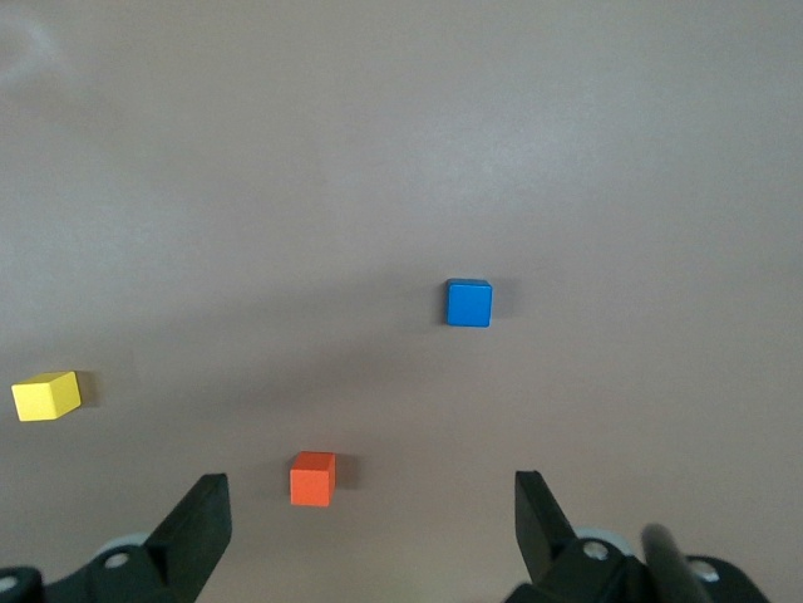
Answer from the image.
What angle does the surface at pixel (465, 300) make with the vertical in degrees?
84
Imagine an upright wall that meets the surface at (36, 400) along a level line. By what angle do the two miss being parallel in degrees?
82
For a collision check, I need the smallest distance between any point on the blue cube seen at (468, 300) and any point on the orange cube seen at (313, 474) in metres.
0.24
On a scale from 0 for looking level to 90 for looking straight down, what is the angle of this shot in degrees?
78
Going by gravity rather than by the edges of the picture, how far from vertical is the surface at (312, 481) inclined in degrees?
85
